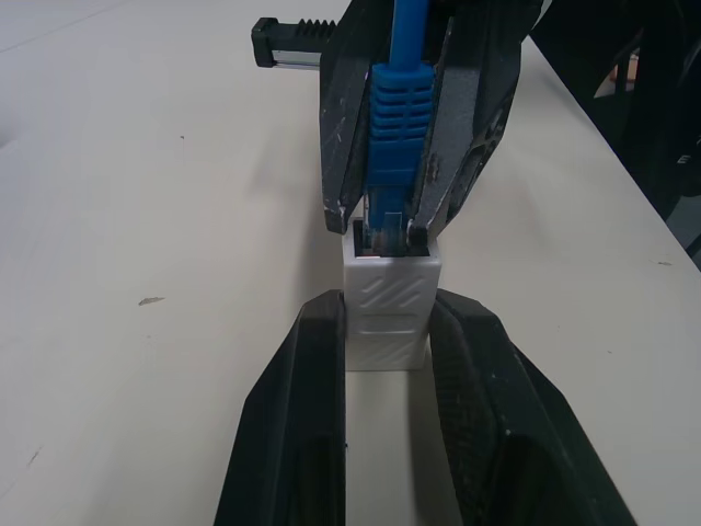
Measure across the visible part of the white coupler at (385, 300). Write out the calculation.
True size ≈ 1.8 cm
Opposite edges: (345, 300), (434, 300)
Size in pixels = 434 - 345 = 89 px
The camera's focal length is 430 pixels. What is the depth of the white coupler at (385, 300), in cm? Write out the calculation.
Distance from the camera = focal length × true size / size in pixels = 430 × 1.8 / 89 = 8.7 cm
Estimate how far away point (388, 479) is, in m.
0.09
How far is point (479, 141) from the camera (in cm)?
7.9
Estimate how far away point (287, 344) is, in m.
0.07
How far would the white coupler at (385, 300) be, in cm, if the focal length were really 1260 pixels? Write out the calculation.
Distance from the camera = focal length × true size / size in pixels = 1260 × 1.8 / 89 = 25.5 cm
